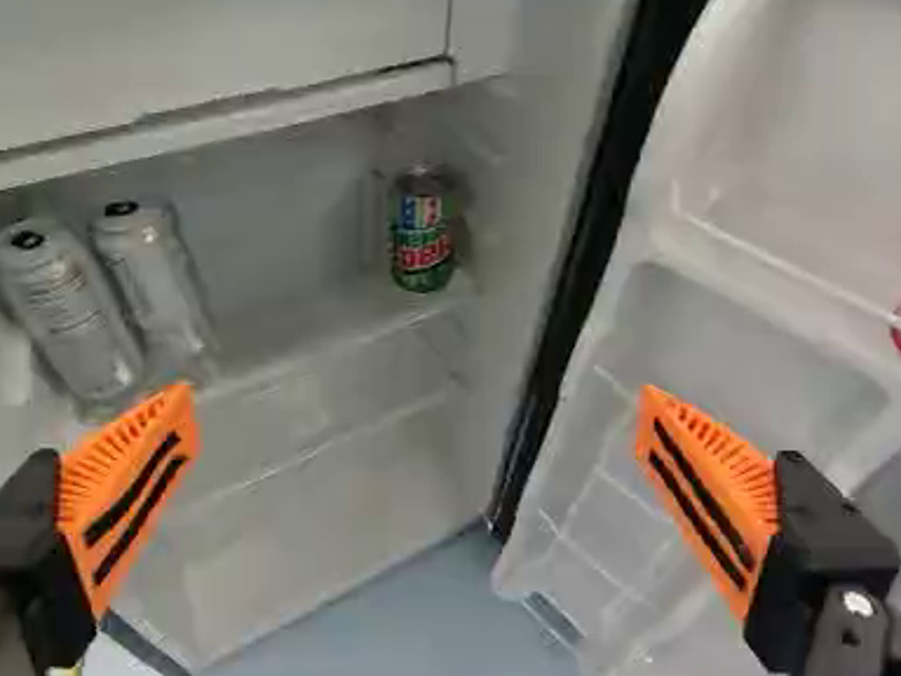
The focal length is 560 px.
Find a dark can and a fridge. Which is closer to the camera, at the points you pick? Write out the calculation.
Dark can: pixel (421, 205), depth ≈ 49.7 cm
Fridge: pixel (723, 55), depth ≈ 24.0 cm
Depths: 24.0 < 49.7
Closer to the camera: fridge
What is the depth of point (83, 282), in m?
0.402
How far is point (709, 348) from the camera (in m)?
0.340
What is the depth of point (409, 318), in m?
0.559
